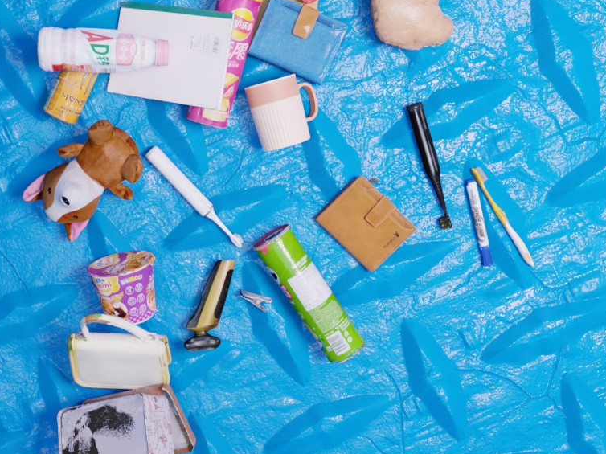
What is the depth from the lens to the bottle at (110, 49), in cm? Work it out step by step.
Edge pixels: (37, 48), (168, 52)
True size parallel to the image plane ≈ 20.2 cm
Size in the image = √((168 − 37)² + (52 − 48)²) = 131 px
Focal length ≈ 740 px
Depth = focal length × true size ÷ size in the image = 740 × 20.2 ÷ 131 = 114.1 cm
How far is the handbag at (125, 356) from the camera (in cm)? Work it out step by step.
Edge pixels: (67, 350), (170, 350)
True size parallel to the image plane ≈ 16.8 cm
Size in the image = 170 − 67 = 103 px
Depth = focal length × true size ÷ size in the image = 740 × 16.8 ÷ 103 = 120.7 cm
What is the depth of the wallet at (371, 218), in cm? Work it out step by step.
Edge pixels: (338, 195), (394, 251)
True size parallel to the image plane ≈ 13.1 cm
Size in the image = √((394 − 338)² + (251 − 195)²) = 79 px
Depth = focal length × true size ÷ size in the image = 740 × 13.1 ÷ 79 = 122.7 cm
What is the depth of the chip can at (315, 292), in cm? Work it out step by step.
Edge pixels: (268, 232), (351, 357)
True size parallel to the image plane ≈ 24.7 cm
Size in the image = √((351 − 268)² + (357 − 232)²) = 150 px
Depth = focal length × true size ÷ size in the image = 740 × 24.7 ÷ 150 = 121.9 cm
